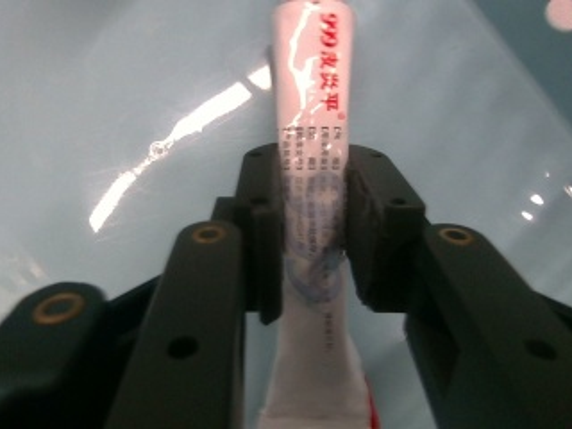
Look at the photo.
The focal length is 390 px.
What's the camera-distance offset of the point at 408,412 beyond the point at 288,147 in meters?
0.030 meters
Does the point at 192,174 fall at a range of less than 0.05 meters from the camera?
no
Where along the depth axis is the point at 542,20, counting from the camera in meters?
0.096 meters
